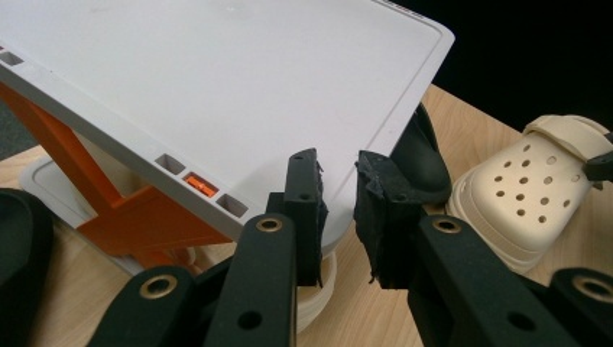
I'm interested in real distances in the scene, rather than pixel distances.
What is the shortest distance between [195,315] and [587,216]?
52.1cm

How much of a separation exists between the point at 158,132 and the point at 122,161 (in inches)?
0.74

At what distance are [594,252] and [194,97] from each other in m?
0.467

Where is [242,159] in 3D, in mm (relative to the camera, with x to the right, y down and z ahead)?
(-24, -5, 115)

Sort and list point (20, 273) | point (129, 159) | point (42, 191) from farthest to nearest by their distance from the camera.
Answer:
point (42, 191), point (20, 273), point (129, 159)

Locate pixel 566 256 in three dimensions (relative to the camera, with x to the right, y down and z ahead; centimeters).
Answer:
(29.3, 9.4, 35.2)

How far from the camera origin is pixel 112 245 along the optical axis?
0.208 meters

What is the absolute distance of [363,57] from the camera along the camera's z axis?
0.200m

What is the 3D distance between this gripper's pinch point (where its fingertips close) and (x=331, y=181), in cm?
0.7

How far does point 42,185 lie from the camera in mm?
263

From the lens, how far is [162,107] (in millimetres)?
136

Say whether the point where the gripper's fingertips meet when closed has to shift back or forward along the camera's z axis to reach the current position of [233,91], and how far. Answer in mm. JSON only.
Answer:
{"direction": "forward", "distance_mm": 41}

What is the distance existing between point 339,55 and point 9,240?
25.3 centimetres

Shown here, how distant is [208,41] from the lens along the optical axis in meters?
0.172

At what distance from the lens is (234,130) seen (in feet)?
0.433

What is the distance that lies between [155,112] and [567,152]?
1.192 ft

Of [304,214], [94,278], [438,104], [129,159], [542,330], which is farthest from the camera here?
[438,104]

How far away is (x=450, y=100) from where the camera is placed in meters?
0.523

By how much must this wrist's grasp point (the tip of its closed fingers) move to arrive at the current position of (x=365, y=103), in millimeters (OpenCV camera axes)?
(22, -40, 58)

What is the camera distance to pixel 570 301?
55 millimetres

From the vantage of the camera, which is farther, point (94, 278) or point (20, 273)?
point (94, 278)

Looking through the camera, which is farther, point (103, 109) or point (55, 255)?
point (55, 255)

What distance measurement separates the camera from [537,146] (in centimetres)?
31.6

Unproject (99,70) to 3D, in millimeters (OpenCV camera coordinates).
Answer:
(-89, -44, 133)

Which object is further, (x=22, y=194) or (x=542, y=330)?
(x=22, y=194)

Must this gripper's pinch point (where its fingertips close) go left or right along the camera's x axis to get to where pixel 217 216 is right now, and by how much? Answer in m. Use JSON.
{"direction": "left", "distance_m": 0.036}

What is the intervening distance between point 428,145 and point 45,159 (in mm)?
400
